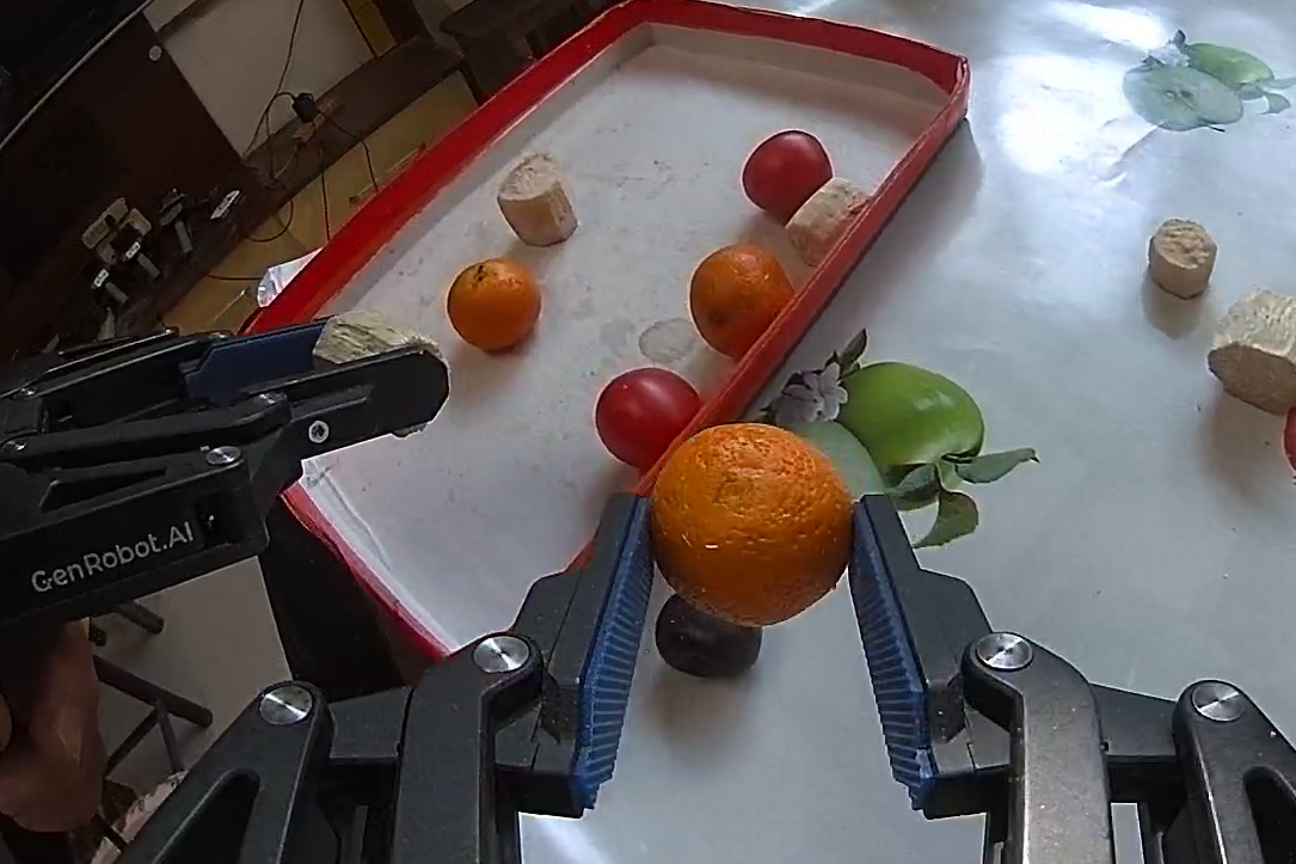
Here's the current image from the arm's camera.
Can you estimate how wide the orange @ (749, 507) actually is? 3.3 cm
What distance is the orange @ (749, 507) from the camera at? 11.6 cm
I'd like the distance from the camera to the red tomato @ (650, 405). 21.2 cm
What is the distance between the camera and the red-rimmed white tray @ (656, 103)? 36.3 cm
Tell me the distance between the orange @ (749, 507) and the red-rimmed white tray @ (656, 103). 28.8 cm
